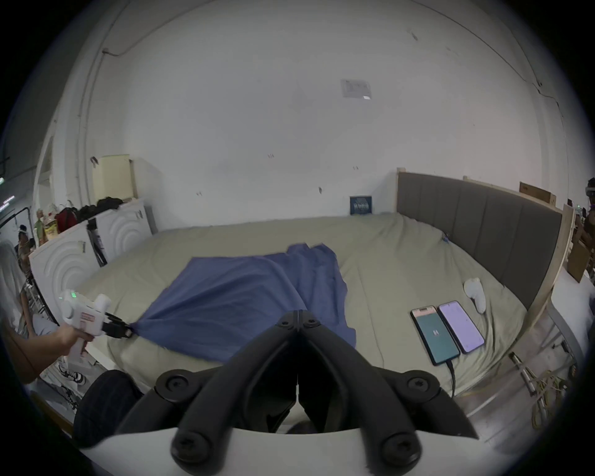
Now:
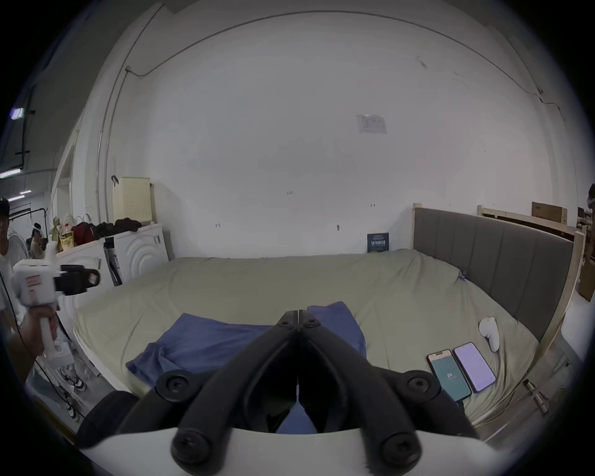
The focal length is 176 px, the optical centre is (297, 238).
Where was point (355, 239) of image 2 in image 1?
[338, 201]
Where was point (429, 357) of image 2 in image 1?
[412, 312]
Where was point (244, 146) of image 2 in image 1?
[223, 112]
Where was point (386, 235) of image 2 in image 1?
[369, 198]
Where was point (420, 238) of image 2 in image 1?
[404, 202]
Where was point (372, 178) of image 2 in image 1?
[355, 141]
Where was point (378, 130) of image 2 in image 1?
[362, 94]
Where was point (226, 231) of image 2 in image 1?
[208, 199]
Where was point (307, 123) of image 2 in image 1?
[289, 87]
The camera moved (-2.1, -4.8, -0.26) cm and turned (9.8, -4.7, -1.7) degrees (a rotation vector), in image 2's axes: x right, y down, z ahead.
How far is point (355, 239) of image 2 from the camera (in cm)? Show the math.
Match in image 1: (338, 201)
Lens distortion: small
With the camera's turn undone = (338, 201) rotated by (-9.8, 4.7, 1.7) degrees = (353, 233)
Disparity in y = 233 − 239 = -6 px, too small to triangulate
Depth by eye ≈ 129.4 cm
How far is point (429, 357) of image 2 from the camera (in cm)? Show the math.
Match in image 1: (412, 312)
Lens distortion: too large to triangulate
Depth by eye ≈ 29.8 cm
